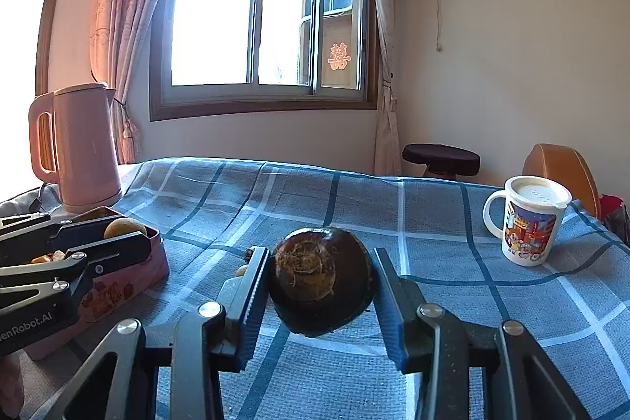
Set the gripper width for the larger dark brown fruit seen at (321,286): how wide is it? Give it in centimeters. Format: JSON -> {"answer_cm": 3.9}
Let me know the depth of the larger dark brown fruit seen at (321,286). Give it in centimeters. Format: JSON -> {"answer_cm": 9.5}
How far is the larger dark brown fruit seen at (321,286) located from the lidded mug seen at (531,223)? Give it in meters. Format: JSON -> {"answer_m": 0.306}
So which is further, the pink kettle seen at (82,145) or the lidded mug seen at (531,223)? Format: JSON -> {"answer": "pink kettle"}
